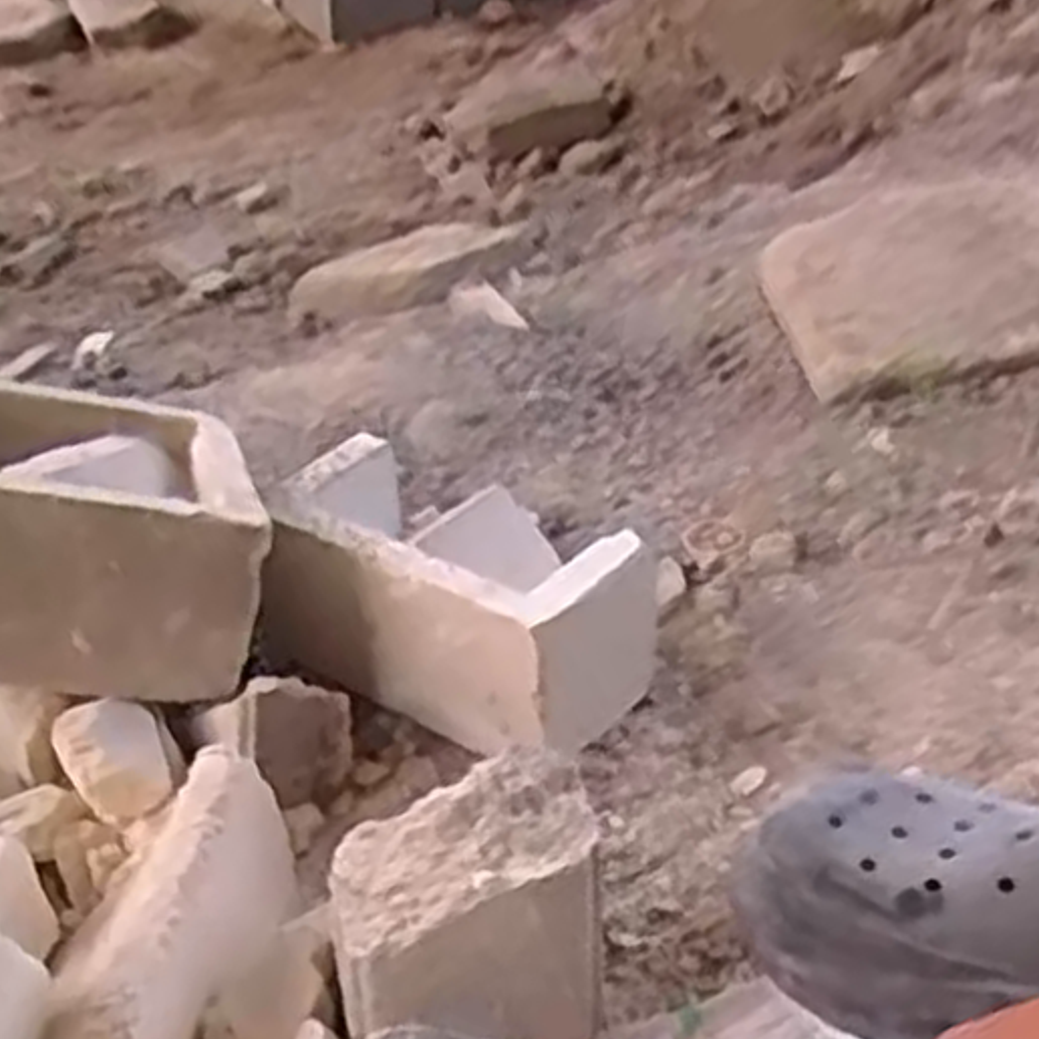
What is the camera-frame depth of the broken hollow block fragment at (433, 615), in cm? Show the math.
Edge pixels: (271, 539), (652, 678)
Actual size parallel to the image plane ~ 21.9 cm
Size in the image = sqrt((652 - 271)**2 + (678 - 539)**2) = 406 px
Focal length ~ 1480 px
Distance from the camera = focal length * actual size / size in the image = 1480 * 21.9 / 406 = 79.8 cm
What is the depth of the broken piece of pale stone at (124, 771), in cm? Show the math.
Edge pixels: (86, 702), (154, 813)
Actual size parallel to the image plane ~ 6.5 cm
Size in the image = sqrt((154 - 86)**2 + (813 - 702)**2) = 130 px
Distance from the camera = focal length * actual size / size in the image = 1480 * 6.5 / 130 = 74.0 cm
